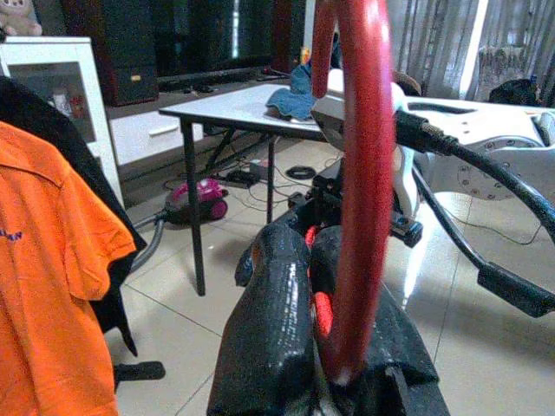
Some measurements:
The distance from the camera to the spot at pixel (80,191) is 0.59 m.
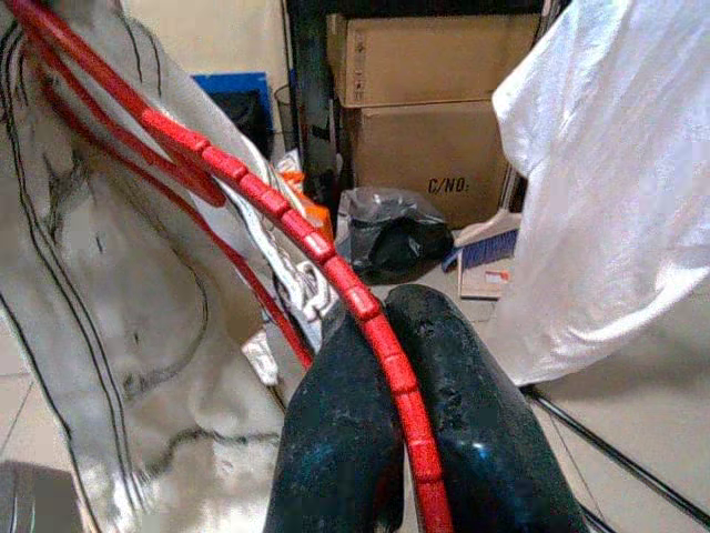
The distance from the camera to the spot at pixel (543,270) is 0.59 m.
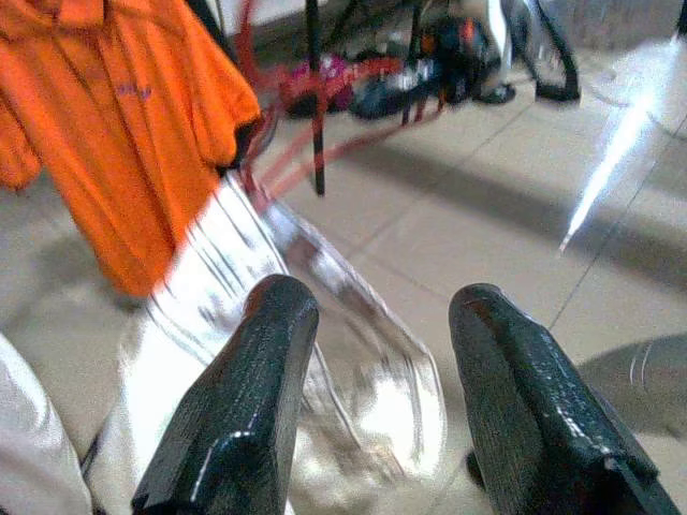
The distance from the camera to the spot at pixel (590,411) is 0.06 m.
